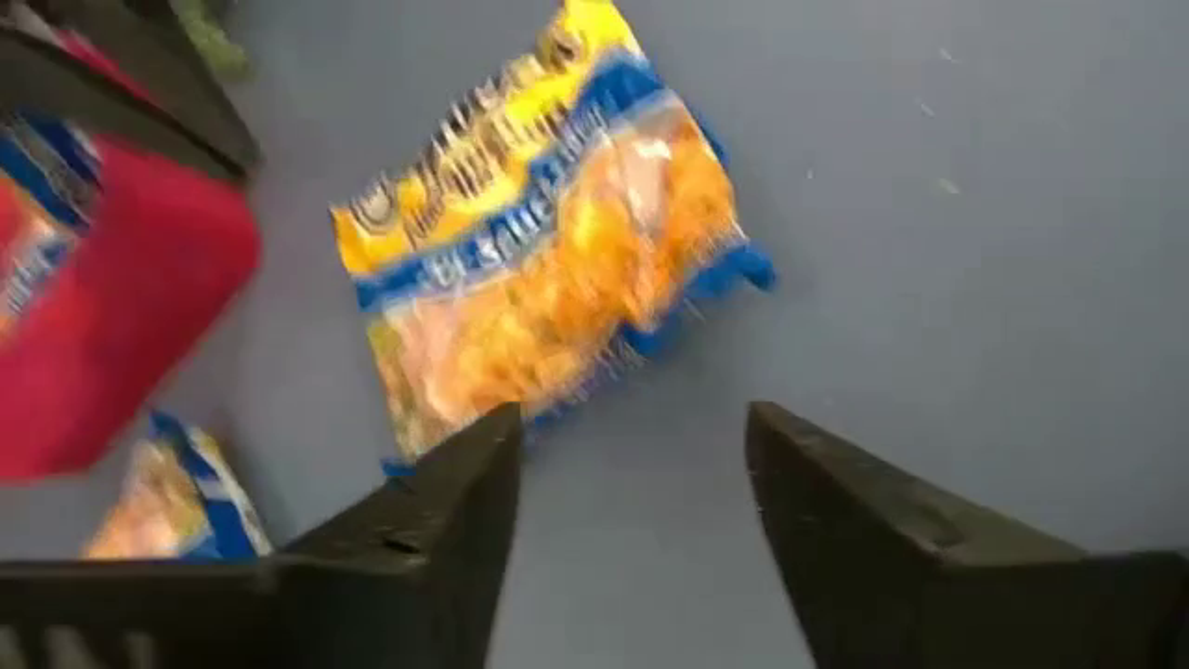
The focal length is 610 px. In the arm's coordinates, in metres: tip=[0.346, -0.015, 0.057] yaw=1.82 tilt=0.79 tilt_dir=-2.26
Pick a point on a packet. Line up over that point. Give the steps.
Packet: at (539, 261)
Going straight down, the gripper lands at: (748, 449)
Gap right in the image ≈ -0.040 m
Gap up in the image ≈ 0.048 m
Image right, in the arm's axes = (cos(yaw), sin(yaw)) = (cos(1.82), sin(1.82)) = (-0.247, 0.969)
Image up, in the arm's axes = (-sin(yaw), cos(yaw)) = (-0.969, -0.247)
Move = gap right * image right + gap up * image up = -0.040 * (-0.247, 0.969) + 0.048 * (-0.969, -0.247) = (-0.037, -0.051) m
Target = tip + move = (0.346, -0.015) + (-0.037, -0.051) = (0.309, -0.066) m
Distance to move = sqrt((-0.037)^2 + (-0.051)^2) = 0.063 m
Lined up before the move (within 0.02 m)? 0.063 >= 0.02, so no
